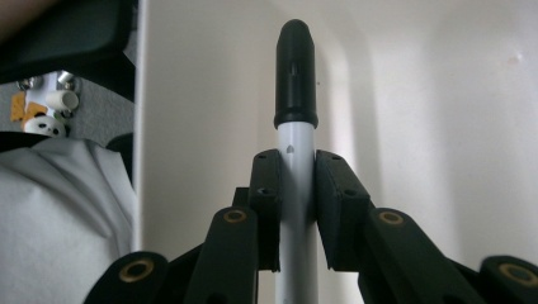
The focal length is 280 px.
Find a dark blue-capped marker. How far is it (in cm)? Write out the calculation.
Position in the image: (296, 63)
Edge pixels: (277, 74), (314, 74)
Size in pixels = 314 - 277 = 37 px
Actual size ≈ 1.4 cm
Depth = focal length * actual size / size in pixels = 280 * 1.4 / 37 = 10.6 cm
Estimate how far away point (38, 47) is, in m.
0.280
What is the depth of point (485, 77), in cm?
17.3
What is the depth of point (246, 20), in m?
0.137
